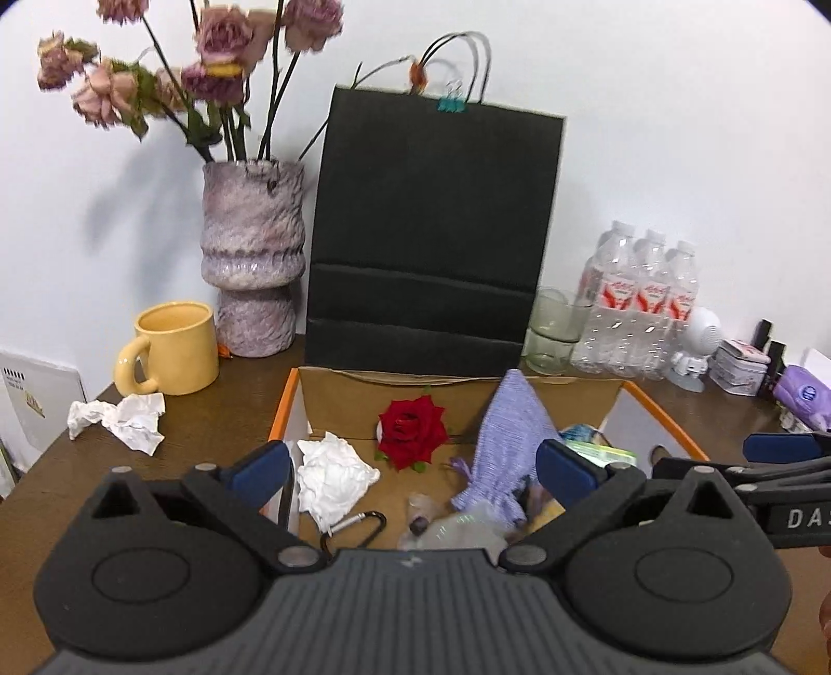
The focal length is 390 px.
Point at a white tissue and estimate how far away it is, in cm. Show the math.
Location: (333, 476)
Endpoints: (303, 459), (354, 505)
Size in the image = √((354 - 303)² + (505 - 459)²) = 69 px
True size ≈ 4.9 cm
Distance = focal length · true size / size in the image = 390 · 4.9 / 69 = 27.7 cm
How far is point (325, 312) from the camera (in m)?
0.430
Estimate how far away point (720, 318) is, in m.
0.552
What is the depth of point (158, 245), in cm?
50.8
